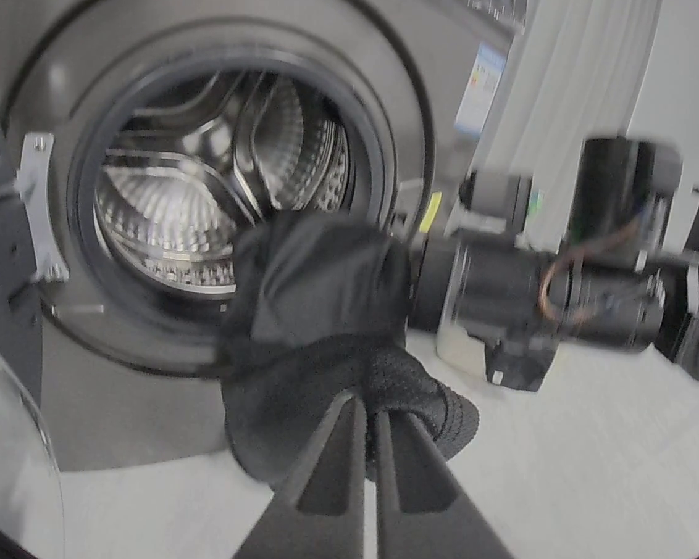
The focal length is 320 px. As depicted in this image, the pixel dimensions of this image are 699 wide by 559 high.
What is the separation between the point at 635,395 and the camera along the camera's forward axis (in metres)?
0.917

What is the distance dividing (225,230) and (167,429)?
1.207ft

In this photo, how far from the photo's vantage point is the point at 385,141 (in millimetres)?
329

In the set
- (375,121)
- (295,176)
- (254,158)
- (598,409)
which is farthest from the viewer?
(598,409)

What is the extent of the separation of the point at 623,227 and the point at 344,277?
0.483 ft

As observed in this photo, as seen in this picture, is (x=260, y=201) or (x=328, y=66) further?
(x=260, y=201)

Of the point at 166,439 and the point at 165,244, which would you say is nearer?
the point at 166,439

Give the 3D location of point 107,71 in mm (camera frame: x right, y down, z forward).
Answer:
(-180, -142, 168)

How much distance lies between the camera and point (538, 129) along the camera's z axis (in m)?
1.088

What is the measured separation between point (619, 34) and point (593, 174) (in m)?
1.959

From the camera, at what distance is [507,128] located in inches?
38.49

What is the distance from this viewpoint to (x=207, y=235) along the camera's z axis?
58.9cm

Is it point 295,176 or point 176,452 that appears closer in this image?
point 176,452

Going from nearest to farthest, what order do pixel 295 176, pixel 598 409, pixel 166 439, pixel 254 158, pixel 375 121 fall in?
pixel 375 121, pixel 166 439, pixel 254 158, pixel 295 176, pixel 598 409

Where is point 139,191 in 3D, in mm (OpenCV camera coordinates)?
(-367, -140, 486)

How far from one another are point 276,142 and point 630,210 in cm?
57.6

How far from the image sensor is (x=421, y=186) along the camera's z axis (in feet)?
1.291

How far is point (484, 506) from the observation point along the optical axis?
553 millimetres

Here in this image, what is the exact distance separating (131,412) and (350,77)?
1.566 ft

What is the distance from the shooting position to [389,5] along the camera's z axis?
0.223m

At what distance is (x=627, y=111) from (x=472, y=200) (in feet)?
8.137

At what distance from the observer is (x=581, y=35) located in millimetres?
896

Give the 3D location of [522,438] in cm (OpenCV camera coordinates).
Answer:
(42.0, 41.1, 71.2)
